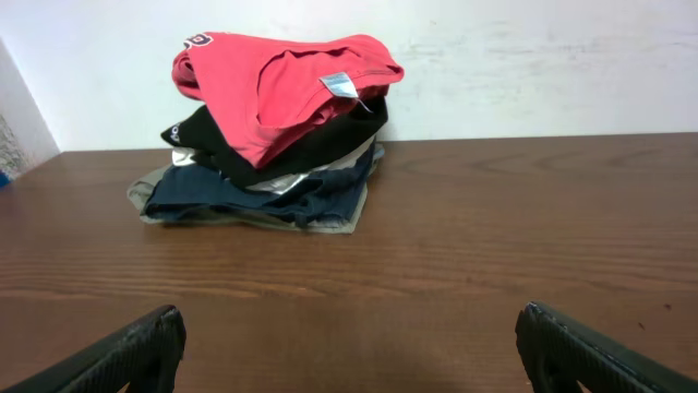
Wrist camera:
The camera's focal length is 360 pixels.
[request] Looking at the image, is the red T-shirt at (253, 75) situated on the gripper's left or right? Use a full sentence.
[reply] With the gripper as reference, the red T-shirt at (253, 75) sits to the left.
[request] How far ahead of the fingertips, along the gripper's axis, is the red T-shirt at (253, 75)? I need it in inches. Use a full sentence.
[reply] Measured along the approach axis, the fingertips are short of the red T-shirt at (253, 75) by 12.1 inches.
